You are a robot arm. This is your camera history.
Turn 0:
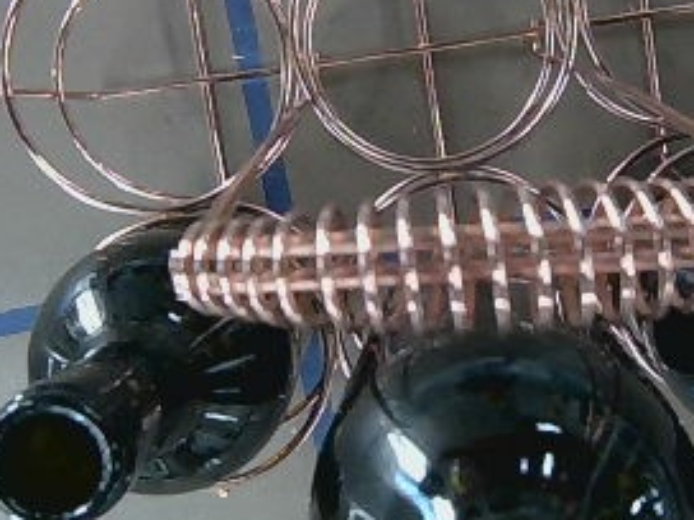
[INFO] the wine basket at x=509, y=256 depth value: 6 inches.
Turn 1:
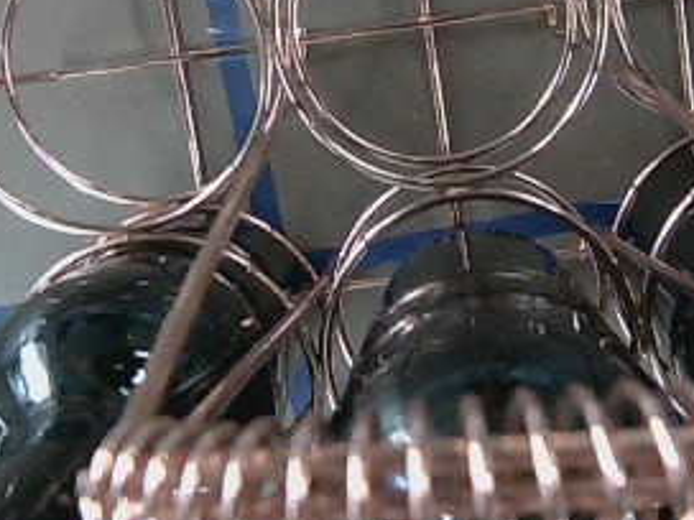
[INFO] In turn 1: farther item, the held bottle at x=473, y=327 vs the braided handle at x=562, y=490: The held bottle.
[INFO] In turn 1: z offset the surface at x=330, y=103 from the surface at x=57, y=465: 8 inches.
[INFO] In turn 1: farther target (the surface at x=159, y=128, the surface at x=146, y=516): The surface at x=159, y=128.
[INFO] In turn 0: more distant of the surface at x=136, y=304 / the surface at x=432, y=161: The surface at x=432, y=161.
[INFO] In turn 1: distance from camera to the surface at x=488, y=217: 16 inches.
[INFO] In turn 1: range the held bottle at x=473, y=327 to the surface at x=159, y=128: 9 inches.
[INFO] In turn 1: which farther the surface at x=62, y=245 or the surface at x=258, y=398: The surface at x=62, y=245.
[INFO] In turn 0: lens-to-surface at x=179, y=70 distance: 19 inches.
